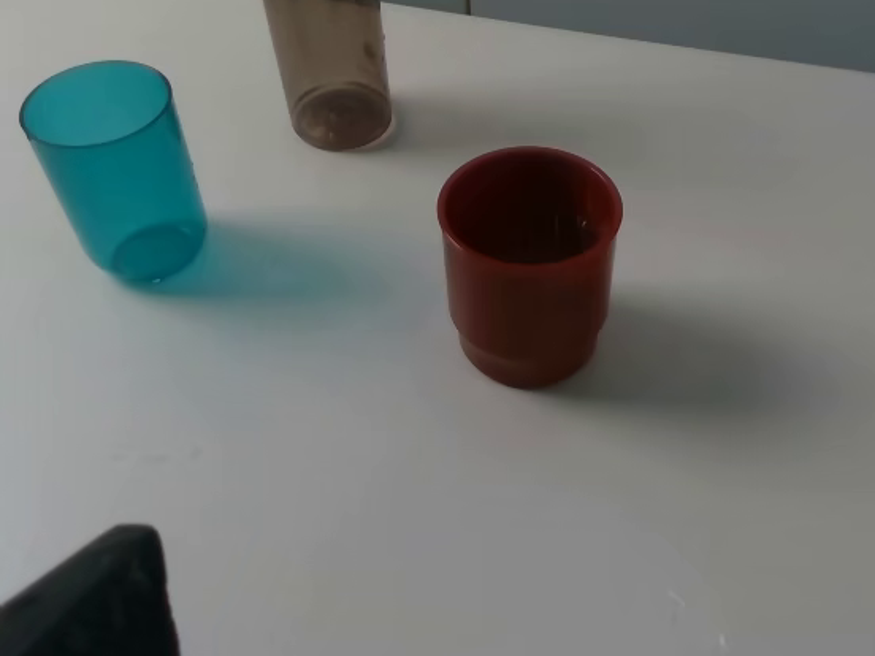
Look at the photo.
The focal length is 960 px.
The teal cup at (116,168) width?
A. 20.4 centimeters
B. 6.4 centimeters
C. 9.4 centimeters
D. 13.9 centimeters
B. 6.4 centimeters
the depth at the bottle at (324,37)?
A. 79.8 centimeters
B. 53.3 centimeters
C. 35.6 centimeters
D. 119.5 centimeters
B. 53.3 centimeters
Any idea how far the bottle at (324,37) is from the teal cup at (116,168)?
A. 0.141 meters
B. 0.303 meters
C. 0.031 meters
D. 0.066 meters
A. 0.141 meters
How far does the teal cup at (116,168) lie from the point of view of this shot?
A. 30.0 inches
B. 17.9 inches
B. 17.9 inches
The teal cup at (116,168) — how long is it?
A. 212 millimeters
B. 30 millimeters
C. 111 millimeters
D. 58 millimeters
C. 111 millimeters
